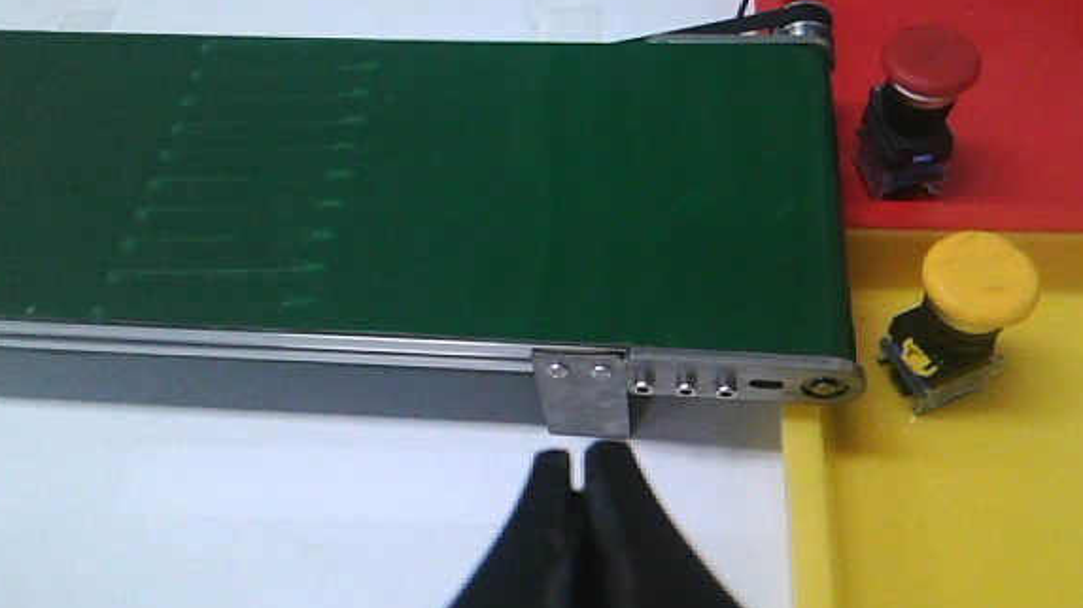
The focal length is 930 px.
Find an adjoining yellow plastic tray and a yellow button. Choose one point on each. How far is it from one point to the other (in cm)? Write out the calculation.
Adjoining yellow plastic tray: pixel (989, 542), depth ≈ 34.3 cm
Yellow button: pixel (981, 282), depth ≈ 31.7 cm
Difference in the image plane ≈ 9.7 cm
Depth difference = 34.3 − 31.7 = 2.6 cm
Straight-line distance = √(difference in the image plane² + depth difference²) = √(9.7² + 2.6²) = 10.0 cm
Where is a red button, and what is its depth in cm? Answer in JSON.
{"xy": [930, 61], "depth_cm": 37.4}
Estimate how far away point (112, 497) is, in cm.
37.6
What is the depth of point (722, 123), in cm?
37.3
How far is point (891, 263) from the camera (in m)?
0.399
